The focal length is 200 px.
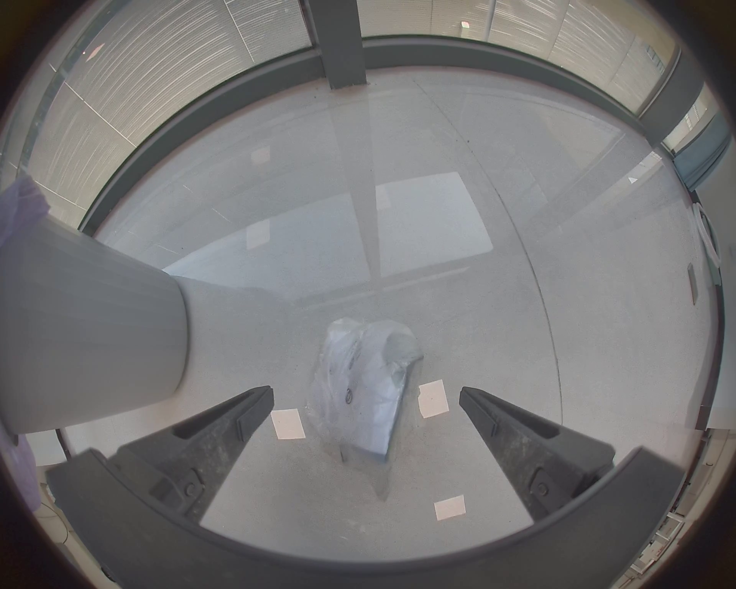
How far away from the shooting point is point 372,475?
14.4 cm

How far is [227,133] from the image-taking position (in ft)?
0.839

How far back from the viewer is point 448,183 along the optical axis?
0.192 metres

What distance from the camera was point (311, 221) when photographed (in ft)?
0.644

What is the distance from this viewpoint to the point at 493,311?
6.43 inches

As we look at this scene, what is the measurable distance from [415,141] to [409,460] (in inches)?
13.67

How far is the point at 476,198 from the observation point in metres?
0.186

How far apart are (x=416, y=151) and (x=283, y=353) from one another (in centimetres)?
26.7

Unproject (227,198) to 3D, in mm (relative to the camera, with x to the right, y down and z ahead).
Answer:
(-188, -130, 218)

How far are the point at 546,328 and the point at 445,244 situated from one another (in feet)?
0.437

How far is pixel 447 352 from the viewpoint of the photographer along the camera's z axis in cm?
16.1

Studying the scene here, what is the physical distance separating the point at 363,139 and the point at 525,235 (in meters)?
0.224

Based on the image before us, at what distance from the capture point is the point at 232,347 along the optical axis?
180 millimetres

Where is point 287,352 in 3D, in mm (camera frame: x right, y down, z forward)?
(-75, 53, 174)

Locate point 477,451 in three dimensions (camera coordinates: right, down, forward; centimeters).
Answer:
(10.1, 14.5, 14.1)

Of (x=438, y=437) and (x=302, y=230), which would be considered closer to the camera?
(x=438, y=437)

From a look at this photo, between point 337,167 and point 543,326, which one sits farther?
point 337,167

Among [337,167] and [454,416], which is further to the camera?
[337,167]

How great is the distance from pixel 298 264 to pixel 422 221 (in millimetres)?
129

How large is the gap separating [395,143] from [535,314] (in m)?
0.249

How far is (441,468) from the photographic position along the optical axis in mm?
141
